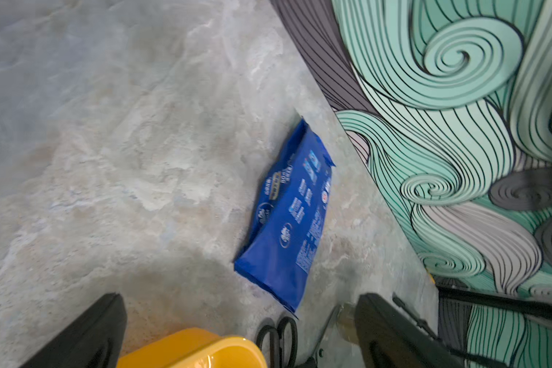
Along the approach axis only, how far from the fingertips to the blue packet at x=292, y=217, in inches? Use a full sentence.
In the pointing direction, the distance still to close between the jaws and the blue packet at x=292, y=217 is 7.1 inches.

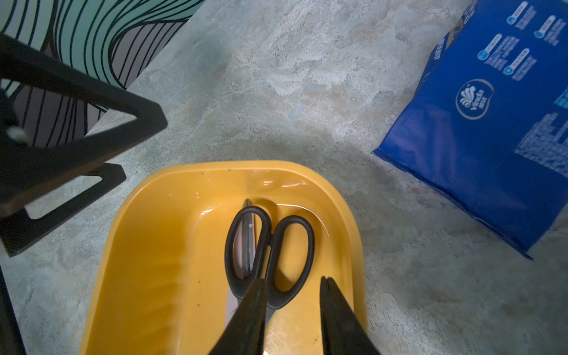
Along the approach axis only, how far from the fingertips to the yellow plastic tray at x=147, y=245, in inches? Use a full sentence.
In the pointing direction, the distance still to close between the jaws and the yellow plastic tray at x=147, y=245 is 1.9 inches.

